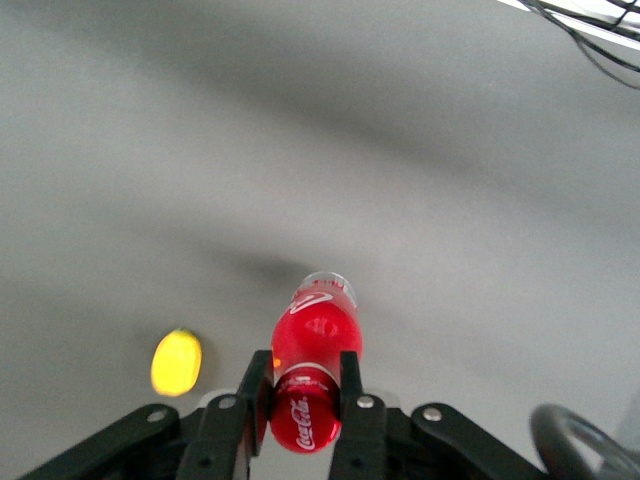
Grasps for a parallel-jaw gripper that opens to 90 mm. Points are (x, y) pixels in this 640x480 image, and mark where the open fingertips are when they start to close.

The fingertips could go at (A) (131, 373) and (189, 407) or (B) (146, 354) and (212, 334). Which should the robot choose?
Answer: B

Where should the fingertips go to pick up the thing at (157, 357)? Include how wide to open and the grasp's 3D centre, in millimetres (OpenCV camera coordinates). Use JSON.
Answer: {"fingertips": [[149, 355], [214, 367]], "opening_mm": 83, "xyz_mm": [-178, 151, 477]}

